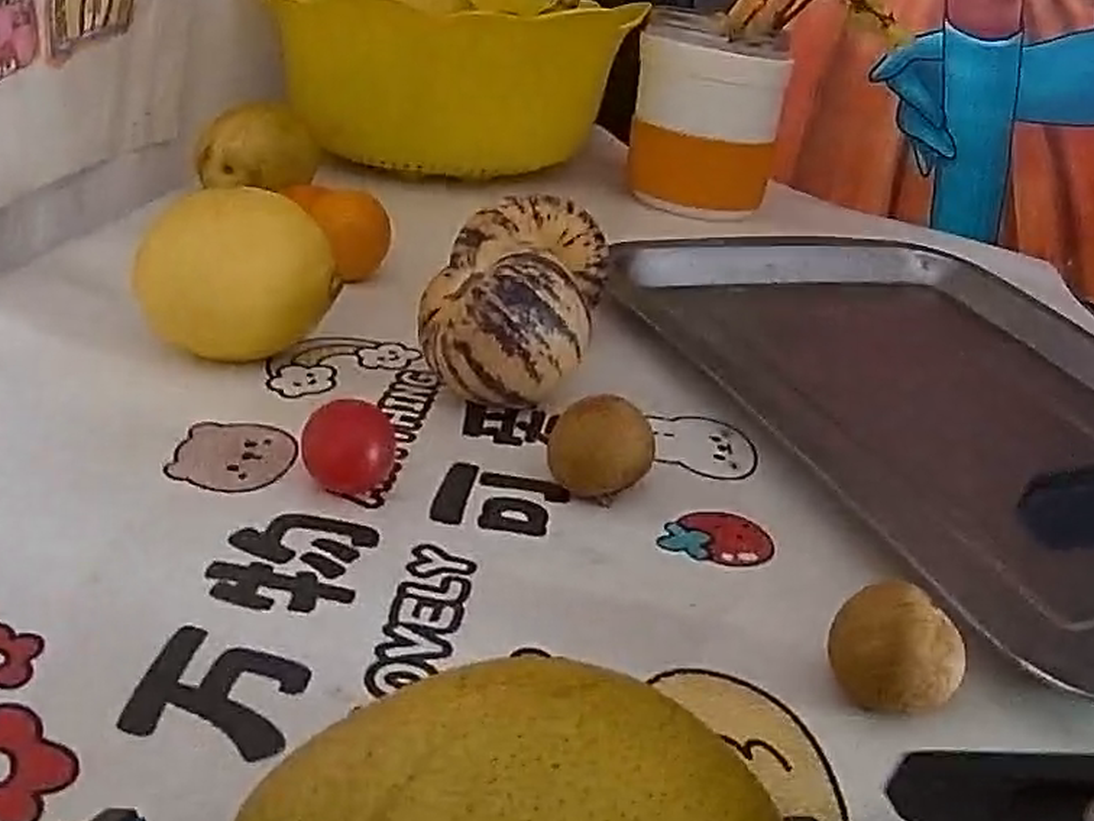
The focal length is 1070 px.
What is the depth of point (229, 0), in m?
0.496
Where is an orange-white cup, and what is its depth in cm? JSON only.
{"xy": [708, 104], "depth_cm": 49.4}
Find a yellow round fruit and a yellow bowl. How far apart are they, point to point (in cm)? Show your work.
Yellow round fruit: pixel (233, 274), depth ≈ 29.6 cm
Yellow bowl: pixel (394, 84), depth ≈ 47.7 cm
Offset in the image plane ≈ 15.1 cm
Depth offset = 47.7 - 29.6 = 18.1 cm
Total distance = √(offset in the image plane² + depth offset²) = √(15.1² + 18.1²) = 23.6 cm
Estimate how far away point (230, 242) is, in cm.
29.6
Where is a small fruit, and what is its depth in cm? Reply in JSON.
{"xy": [893, 653], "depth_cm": 19.8}
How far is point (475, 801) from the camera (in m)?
0.117
